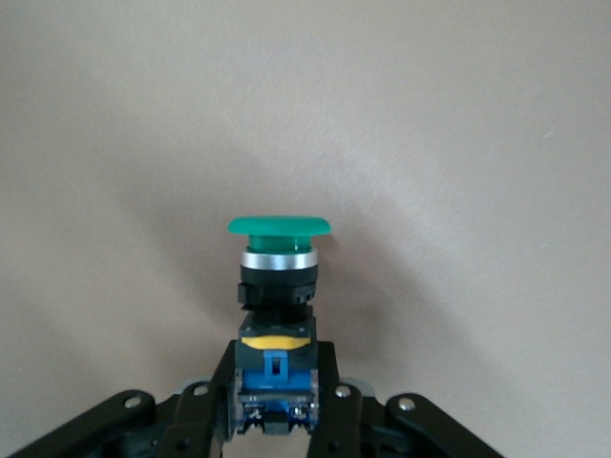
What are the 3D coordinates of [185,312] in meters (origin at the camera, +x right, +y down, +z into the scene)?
(-0.064, 0.043, 0.193)

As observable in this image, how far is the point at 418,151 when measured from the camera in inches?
7.10

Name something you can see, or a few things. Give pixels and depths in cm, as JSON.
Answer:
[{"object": "button", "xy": [278, 285], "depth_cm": 13.1}]

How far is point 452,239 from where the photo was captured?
0.181 metres

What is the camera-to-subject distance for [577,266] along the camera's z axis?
0.177 m

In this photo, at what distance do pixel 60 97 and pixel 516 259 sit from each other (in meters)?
0.248

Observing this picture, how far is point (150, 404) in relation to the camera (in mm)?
110

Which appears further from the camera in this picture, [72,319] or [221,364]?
[72,319]

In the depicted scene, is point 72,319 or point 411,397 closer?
point 411,397

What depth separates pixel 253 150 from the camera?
18.7 cm

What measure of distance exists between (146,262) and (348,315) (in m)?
0.109

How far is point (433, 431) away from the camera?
3.82 inches

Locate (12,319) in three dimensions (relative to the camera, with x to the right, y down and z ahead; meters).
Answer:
(-0.162, 0.049, 0.201)

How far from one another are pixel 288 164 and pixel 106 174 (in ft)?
0.317

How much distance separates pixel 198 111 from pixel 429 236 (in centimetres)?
13.2

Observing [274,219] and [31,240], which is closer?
[274,219]

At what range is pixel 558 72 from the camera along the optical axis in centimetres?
17.4

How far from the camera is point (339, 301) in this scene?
0.187m
